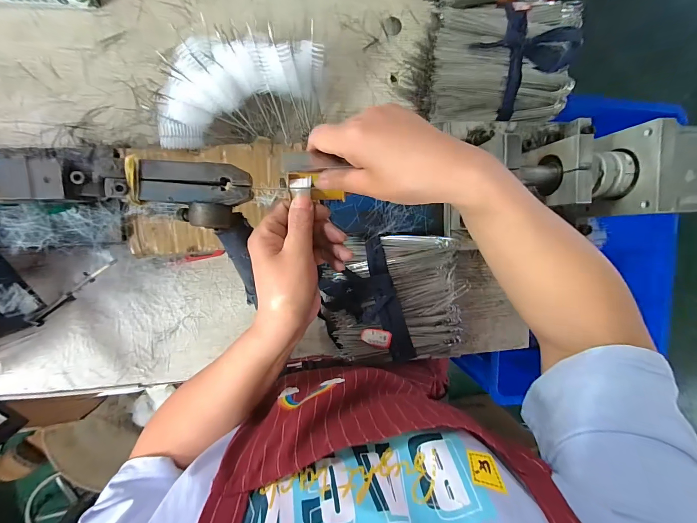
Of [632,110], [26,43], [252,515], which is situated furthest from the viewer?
[632,110]

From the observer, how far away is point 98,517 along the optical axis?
0.246m

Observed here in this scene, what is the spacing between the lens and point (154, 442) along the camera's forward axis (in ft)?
0.935

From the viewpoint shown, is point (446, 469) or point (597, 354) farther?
point (597, 354)

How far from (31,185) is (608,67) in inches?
63.29

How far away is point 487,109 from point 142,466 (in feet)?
1.656

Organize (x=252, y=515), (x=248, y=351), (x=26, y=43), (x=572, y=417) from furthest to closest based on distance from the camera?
(x=26, y=43) → (x=248, y=351) → (x=572, y=417) → (x=252, y=515)

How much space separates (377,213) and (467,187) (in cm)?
18.9

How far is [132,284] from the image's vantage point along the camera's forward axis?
0.399 m

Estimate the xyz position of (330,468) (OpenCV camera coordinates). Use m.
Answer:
(-0.012, 0.142, 0.221)

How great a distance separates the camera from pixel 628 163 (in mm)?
304

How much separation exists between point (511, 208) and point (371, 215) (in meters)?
0.189

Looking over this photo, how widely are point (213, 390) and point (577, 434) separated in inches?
11.35

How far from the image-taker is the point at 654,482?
0.631 ft

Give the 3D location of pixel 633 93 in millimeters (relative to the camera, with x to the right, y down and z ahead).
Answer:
(973, -574, 1097)

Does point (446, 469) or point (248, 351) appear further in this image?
point (248, 351)

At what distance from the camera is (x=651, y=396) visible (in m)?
0.232

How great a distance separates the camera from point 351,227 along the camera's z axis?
395 millimetres

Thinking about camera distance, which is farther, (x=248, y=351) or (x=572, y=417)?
(x=248, y=351)

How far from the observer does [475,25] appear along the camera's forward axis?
371 mm

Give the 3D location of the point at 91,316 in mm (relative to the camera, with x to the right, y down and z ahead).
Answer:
(-319, 68, 399)

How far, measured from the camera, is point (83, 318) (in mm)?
400

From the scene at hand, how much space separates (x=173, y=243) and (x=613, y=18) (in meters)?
1.581
